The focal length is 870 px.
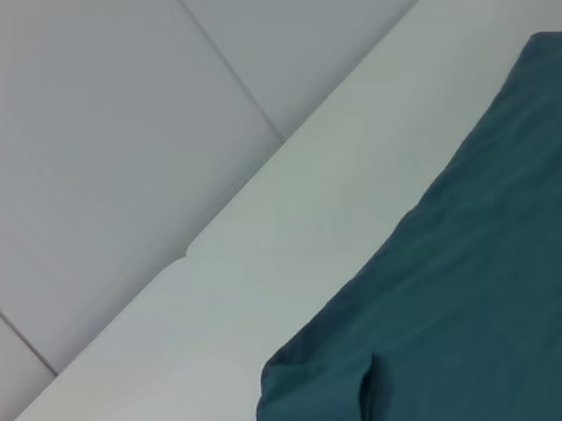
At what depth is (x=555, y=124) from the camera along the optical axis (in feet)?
2.119

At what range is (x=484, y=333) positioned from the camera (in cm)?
49.9

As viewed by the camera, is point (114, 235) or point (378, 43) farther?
point (378, 43)

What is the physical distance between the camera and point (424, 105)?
851 millimetres

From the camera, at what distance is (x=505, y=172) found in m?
0.638

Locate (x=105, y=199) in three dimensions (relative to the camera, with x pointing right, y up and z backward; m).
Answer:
(-0.191, 0.012, -0.948)

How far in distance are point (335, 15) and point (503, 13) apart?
259mm

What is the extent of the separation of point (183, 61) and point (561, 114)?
1.578 feet

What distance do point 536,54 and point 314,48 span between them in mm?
390

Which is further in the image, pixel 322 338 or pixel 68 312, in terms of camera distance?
pixel 68 312

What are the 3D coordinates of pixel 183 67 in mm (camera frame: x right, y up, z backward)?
(-112, 165, -998)

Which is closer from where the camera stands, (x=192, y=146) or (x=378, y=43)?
(x=192, y=146)

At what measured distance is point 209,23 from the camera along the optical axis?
3.335 ft

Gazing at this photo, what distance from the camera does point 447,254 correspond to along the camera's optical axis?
0.593m

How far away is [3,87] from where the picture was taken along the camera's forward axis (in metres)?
0.886

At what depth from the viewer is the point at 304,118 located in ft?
3.590

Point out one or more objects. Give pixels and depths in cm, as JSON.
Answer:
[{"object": "shirt", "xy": [548, 307], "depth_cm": 48.3}]

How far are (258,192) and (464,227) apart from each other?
38.4 centimetres
